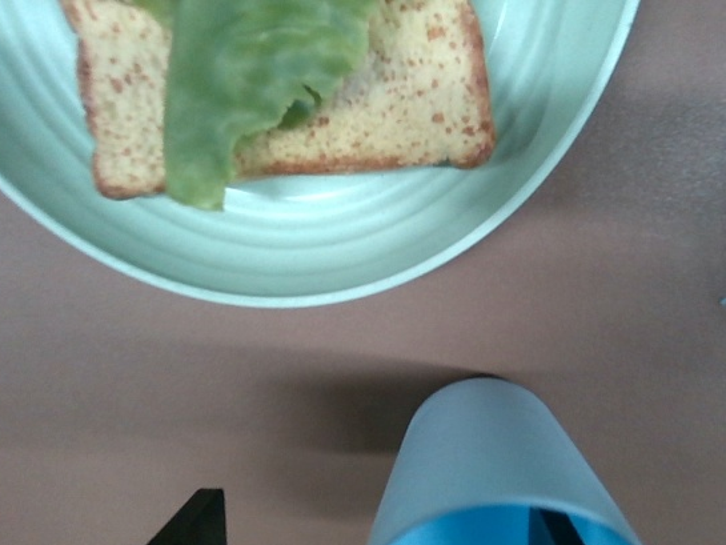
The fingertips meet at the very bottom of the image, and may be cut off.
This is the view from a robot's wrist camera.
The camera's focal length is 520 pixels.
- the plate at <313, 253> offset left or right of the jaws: Left 2 centimeters.
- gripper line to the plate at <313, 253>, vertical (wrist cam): Up 8 centimeters.
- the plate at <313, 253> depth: 17 centimeters.
